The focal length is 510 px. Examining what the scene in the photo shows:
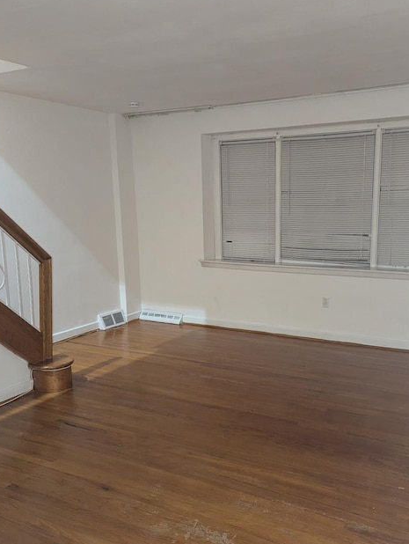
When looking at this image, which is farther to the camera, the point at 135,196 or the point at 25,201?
the point at 135,196

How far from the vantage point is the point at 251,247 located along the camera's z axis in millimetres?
6115

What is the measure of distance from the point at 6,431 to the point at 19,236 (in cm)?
145

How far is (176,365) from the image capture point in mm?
4801

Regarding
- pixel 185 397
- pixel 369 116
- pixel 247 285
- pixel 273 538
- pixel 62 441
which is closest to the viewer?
pixel 273 538

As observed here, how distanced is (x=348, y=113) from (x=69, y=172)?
3008 millimetres

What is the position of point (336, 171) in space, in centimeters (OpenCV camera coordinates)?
(140, -106, 542)

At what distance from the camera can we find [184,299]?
21.3 feet

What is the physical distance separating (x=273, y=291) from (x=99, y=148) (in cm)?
263

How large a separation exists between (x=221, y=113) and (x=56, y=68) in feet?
7.34

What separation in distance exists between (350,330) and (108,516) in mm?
3566

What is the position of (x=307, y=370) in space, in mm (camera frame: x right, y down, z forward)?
(937, 894, 4580)

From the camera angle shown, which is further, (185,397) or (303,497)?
(185,397)

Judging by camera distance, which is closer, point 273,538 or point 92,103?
point 273,538

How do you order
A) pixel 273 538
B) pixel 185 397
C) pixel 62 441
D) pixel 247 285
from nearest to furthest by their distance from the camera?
pixel 273 538, pixel 62 441, pixel 185 397, pixel 247 285

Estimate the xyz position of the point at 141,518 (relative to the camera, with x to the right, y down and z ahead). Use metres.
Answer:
(-0.31, 1.22, 2.49)

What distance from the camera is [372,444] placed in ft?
10.3

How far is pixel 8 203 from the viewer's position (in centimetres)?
505

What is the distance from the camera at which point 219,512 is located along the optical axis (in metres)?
2.51

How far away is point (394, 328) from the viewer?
5130 millimetres

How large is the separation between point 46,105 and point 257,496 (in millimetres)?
4428

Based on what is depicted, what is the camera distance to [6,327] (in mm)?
3933

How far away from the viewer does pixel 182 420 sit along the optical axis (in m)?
3.60
